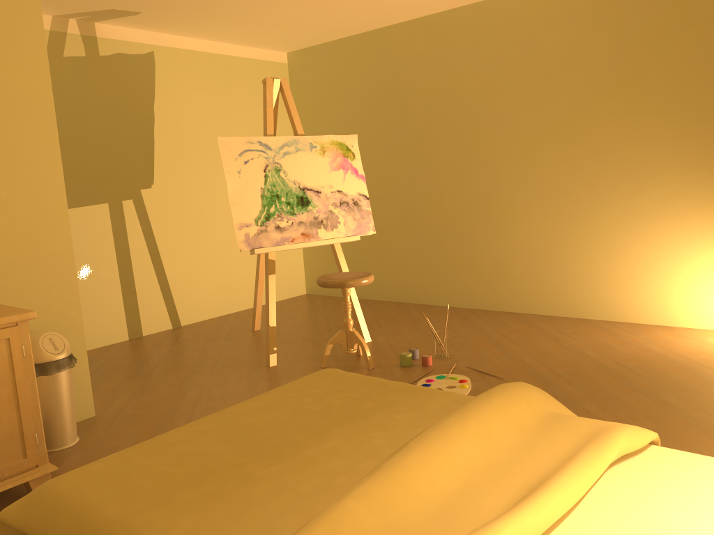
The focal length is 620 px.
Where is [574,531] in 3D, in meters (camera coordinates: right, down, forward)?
(0.44, 0.53, 1.24)

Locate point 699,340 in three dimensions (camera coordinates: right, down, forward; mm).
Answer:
(2104, 452, 3796)

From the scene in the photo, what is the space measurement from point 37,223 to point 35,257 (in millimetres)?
163

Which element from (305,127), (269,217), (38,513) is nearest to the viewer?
(38,513)

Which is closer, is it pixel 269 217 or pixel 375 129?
pixel 269 217

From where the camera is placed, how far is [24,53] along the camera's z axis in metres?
2.88

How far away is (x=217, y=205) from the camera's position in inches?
215

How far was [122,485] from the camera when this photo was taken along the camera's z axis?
4.89 feet

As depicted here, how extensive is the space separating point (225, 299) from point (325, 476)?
426cm

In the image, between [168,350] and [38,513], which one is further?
[168,350]

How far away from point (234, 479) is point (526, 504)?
2.28 feet

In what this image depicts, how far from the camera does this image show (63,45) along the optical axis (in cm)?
439

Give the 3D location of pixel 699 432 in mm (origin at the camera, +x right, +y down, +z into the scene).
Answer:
(1400, 675, 2532)

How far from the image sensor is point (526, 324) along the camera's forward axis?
450 cm

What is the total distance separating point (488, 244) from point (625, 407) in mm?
2274

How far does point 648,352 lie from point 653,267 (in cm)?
81

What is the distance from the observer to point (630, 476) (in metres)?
1.45

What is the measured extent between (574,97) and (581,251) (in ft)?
3.61

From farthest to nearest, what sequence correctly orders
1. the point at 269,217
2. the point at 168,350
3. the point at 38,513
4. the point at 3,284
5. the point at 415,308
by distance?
the point at 415,308 > the point at 168,350 > the point at 269,217 > the point at 3,284 > the point at 38,513

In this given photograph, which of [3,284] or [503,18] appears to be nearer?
[3,284]

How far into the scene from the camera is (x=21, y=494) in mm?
2389

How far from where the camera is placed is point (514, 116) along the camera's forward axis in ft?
15.3

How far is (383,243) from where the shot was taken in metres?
5.63
